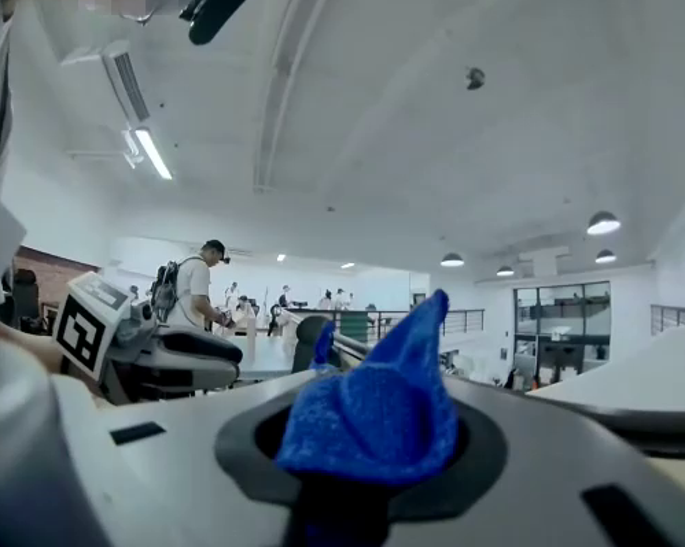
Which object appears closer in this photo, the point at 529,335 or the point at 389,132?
the point at 389,132

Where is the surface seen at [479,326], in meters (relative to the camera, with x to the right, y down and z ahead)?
(4.345, 1.779, 5.691)

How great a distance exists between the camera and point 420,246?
4687 mm

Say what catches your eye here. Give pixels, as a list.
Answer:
- cloth (372,411)

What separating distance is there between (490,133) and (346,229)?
3064 millimetres

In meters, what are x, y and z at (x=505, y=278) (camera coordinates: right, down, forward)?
(4.693, 0.208, 4.913)

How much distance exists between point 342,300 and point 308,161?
10.579 ft

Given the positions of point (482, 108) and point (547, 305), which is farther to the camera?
point (547, 305)

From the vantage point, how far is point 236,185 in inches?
145.97

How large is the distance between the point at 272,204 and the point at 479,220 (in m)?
4.516

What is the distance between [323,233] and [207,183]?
99.80 inches

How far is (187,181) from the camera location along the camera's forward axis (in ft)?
11.230

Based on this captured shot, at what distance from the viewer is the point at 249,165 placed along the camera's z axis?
321.9 centimetres

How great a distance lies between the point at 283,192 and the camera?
390.5 centimetres

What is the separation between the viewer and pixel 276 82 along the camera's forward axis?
1.695 m

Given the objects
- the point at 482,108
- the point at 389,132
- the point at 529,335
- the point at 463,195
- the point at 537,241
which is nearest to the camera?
the point at 482,108

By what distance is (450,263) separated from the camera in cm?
413.6

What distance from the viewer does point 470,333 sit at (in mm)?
5599
